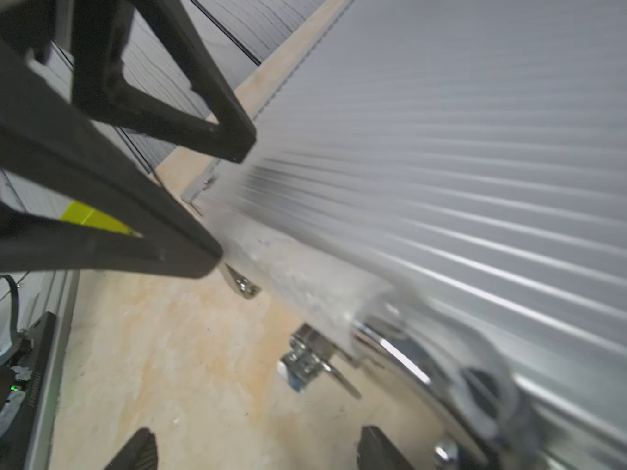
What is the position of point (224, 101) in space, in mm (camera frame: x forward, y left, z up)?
(119, 35, 48)

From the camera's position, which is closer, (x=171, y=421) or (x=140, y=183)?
(x=140, y=183)

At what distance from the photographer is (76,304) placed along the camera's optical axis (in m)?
0.278

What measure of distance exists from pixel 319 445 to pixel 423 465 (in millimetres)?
35

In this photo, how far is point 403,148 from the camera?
90 mm

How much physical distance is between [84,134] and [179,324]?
157mm

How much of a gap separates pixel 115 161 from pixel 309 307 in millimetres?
55

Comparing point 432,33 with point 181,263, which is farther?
point 432,33

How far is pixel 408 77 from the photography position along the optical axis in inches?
4.33

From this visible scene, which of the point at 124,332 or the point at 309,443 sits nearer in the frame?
the point at 309,443

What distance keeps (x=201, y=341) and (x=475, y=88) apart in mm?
164

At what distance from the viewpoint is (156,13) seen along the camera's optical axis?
0.330ft

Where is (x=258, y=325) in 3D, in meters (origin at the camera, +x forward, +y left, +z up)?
(0.160, 0.030, -0.045)

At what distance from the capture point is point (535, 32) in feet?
0.308

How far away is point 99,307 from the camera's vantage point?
253 mm

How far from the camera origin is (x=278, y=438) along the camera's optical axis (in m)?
0.121

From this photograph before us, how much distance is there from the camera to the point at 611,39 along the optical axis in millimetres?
82
